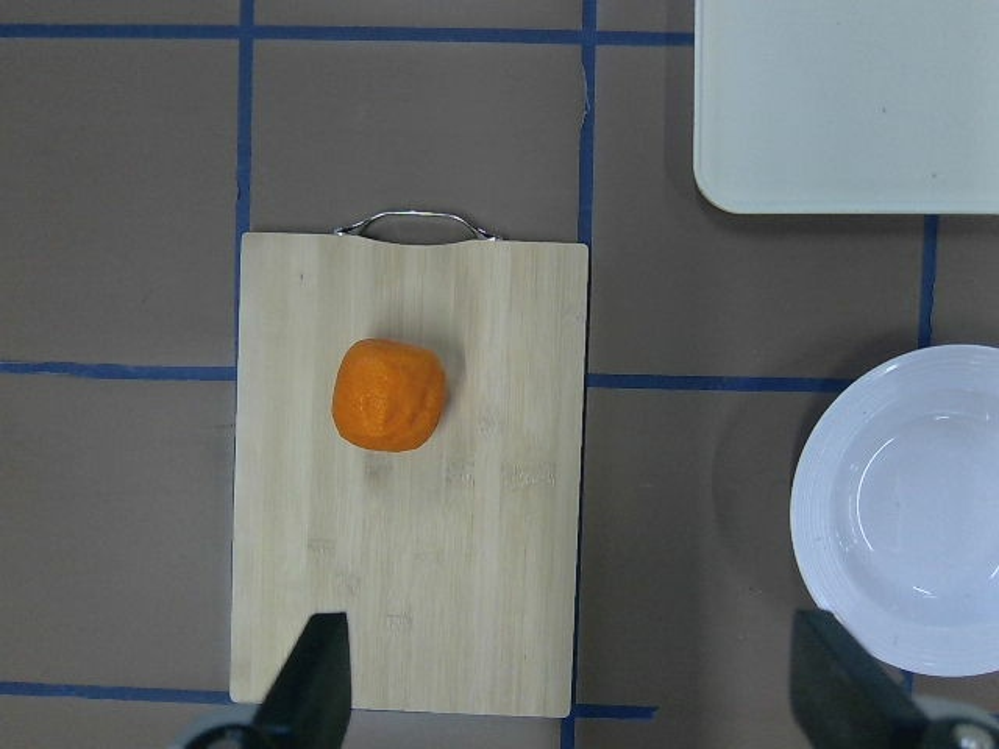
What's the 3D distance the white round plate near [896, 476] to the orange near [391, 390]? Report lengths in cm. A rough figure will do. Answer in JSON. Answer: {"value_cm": 36}
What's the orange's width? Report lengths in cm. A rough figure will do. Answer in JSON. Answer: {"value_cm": 7}
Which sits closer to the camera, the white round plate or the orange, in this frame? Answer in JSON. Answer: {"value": "orange"}
